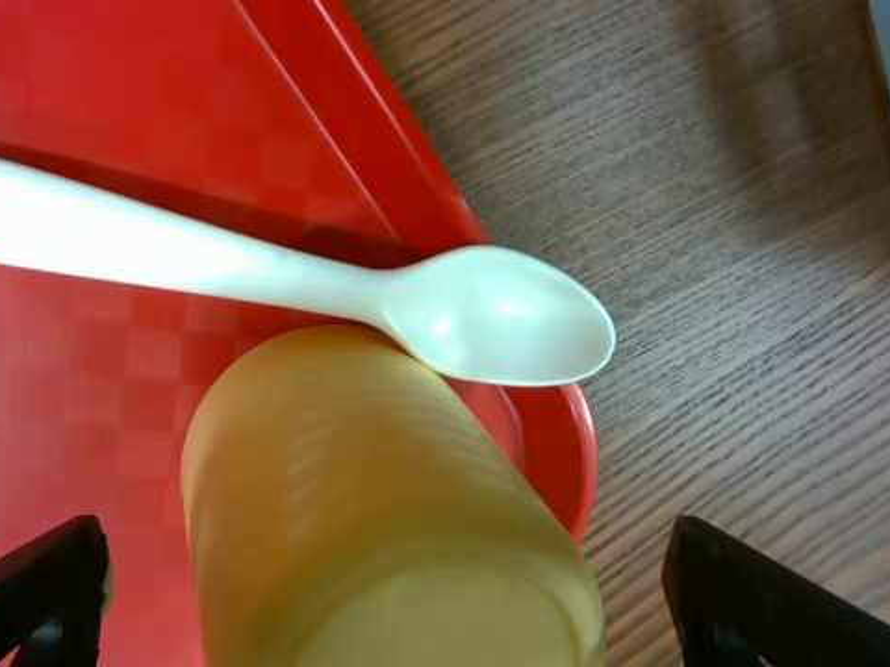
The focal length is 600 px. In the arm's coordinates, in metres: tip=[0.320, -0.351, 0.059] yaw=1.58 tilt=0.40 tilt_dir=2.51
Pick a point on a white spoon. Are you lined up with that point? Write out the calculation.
White spoon: at (479, 308)
Where the gripper would land: (386, 547)
Gap right in the picture ≈ 0.035 m
Gap up in the picture ≈ 0.033 m
Picture right, in the arm's axes = (cos(yaw), sin(yaw)) = (cos(1.58), sin(1.58)) = (-0.009, 1.000)
Picture up, in the arm's axes = (-sin(yaw), cos(yaw)) = (-1.000, -0.009)
Move = gap right · picture right + gap up · picture up = 0.035 · (-0.009, 1.000) + 0.033 · (-1.000, -0.009) = (-0.033, 0.035) m
New position = tip + move = (0.320, -0.351) + (-0.033, 0.035) = (0.287, -0.316) m
Length of the move = √((-0.033)² + 0.035²) = 0.048 m
Lined up (within 0.02 m)? 0.048 ≥ 0.02, so no
